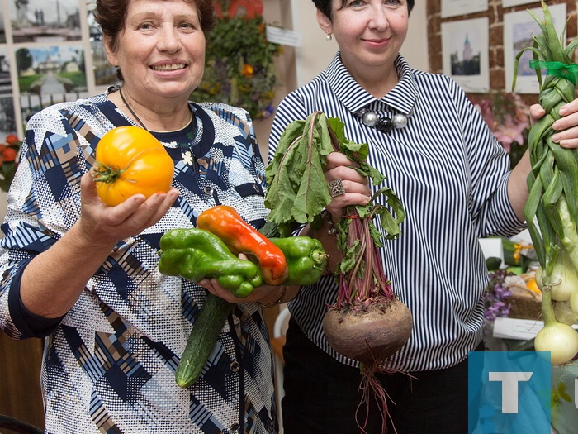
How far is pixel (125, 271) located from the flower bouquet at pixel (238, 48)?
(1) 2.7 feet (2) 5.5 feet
2
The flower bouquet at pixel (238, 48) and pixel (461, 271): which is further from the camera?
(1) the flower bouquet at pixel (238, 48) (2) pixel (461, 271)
1
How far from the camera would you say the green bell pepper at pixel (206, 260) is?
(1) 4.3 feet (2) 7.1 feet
1
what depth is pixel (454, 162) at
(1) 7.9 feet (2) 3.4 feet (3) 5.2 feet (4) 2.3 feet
3
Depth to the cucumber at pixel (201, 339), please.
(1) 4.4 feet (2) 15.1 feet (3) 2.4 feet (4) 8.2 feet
1
